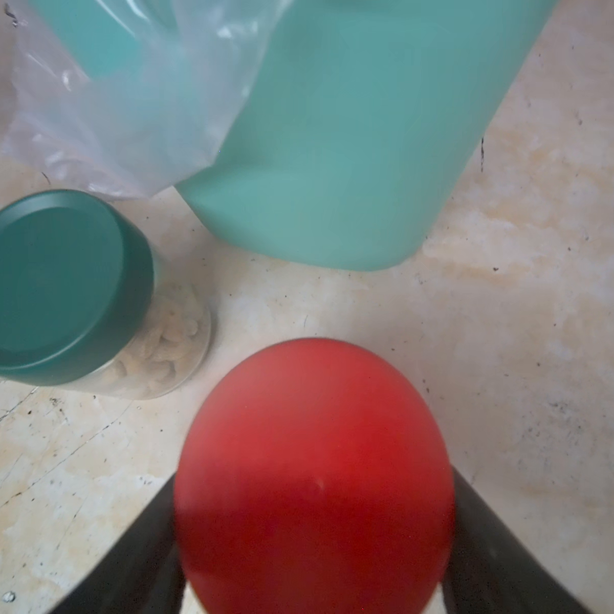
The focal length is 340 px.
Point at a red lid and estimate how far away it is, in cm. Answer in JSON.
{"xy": [314, 482], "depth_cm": 7.1}
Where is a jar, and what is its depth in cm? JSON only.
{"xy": [69, 310], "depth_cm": 14.3}
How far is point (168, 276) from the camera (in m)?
0.19
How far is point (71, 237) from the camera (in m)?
0.15
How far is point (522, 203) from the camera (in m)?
0.27
